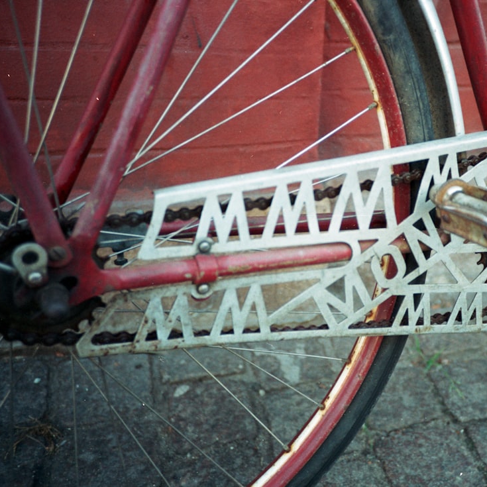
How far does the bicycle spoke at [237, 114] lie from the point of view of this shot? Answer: 821 mm.
